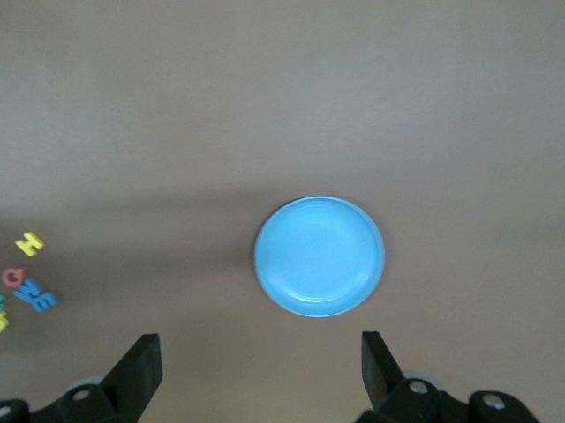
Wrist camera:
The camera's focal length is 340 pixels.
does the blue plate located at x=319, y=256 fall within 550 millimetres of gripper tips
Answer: Yep
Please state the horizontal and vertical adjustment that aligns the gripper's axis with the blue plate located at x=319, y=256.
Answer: 69 millimetres right, 53 millimetres down
